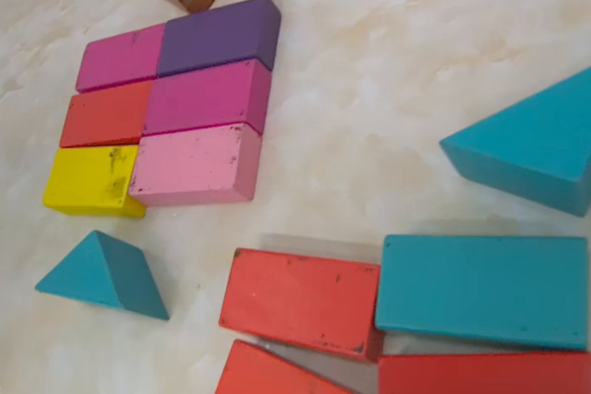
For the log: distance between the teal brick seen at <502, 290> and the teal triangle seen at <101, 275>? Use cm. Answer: 15.3
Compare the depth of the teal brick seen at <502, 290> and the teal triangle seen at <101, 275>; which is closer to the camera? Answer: teal brick
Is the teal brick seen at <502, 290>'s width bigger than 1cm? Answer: Yes.
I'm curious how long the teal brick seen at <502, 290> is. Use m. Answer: 0.060
